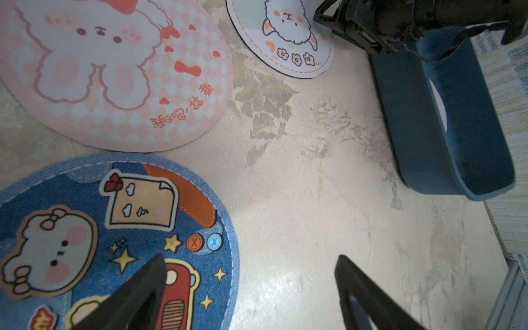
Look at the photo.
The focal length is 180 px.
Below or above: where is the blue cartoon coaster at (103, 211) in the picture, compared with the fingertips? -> above
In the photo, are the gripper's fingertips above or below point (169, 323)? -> above
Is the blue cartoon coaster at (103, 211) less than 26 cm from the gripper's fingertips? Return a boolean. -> true
